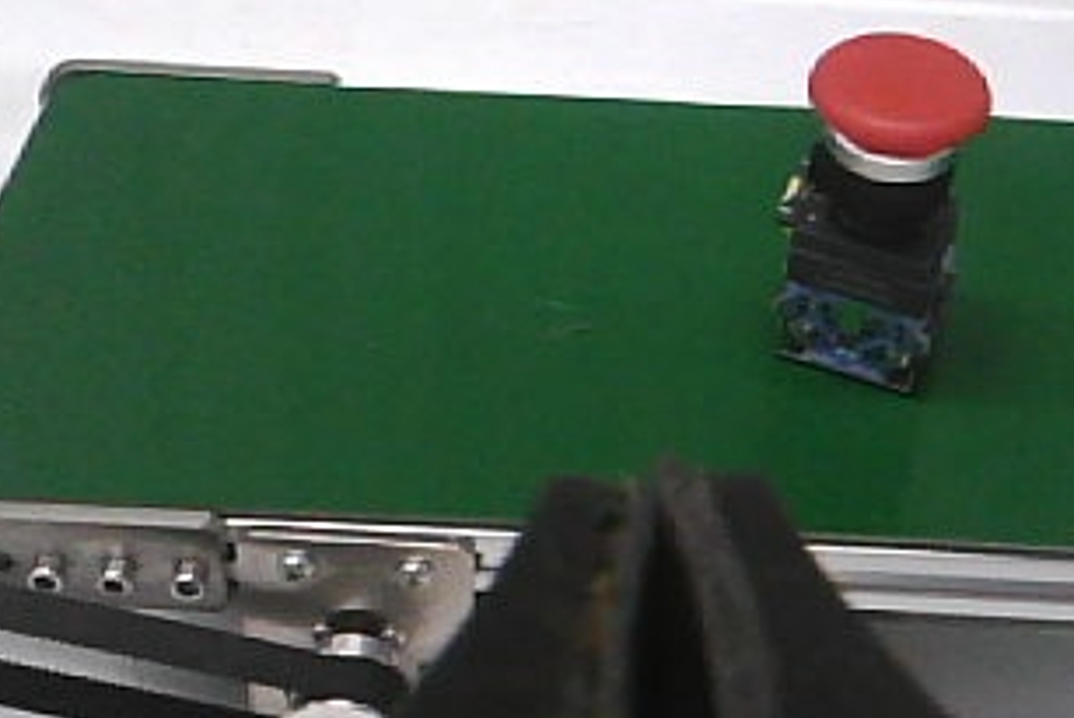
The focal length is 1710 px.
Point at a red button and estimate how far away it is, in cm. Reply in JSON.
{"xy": [900, 96], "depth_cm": 35.6}
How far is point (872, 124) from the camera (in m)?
0.350
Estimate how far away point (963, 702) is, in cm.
41.3
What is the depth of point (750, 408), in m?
0.386
